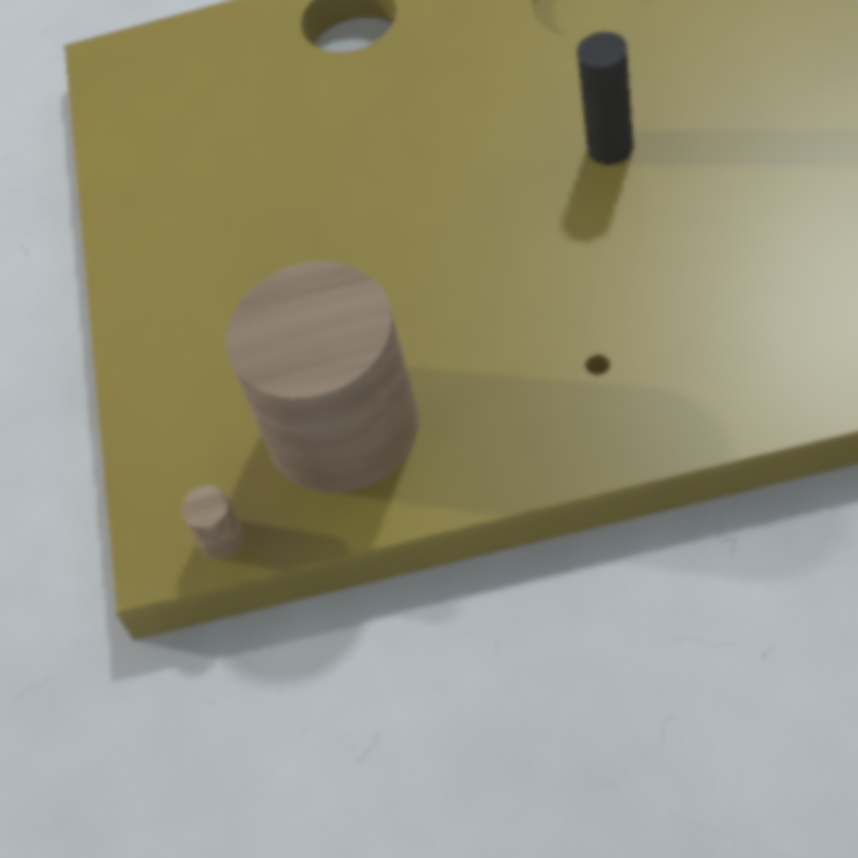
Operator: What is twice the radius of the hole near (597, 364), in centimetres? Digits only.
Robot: 0.6
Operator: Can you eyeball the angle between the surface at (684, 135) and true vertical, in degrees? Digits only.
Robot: 90
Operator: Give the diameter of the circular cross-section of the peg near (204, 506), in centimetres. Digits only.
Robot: 1.0
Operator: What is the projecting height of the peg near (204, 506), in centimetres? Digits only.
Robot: 1.4
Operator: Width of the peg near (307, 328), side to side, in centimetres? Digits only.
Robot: 3.4
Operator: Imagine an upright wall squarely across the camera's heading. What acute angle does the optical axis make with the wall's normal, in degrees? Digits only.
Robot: 55
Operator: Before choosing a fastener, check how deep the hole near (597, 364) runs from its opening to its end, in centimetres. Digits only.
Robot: 0.4
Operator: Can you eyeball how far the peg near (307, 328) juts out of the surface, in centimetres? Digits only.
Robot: 3.6
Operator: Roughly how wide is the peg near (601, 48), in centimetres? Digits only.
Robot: 1.1
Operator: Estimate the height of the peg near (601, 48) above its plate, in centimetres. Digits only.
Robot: 3.2
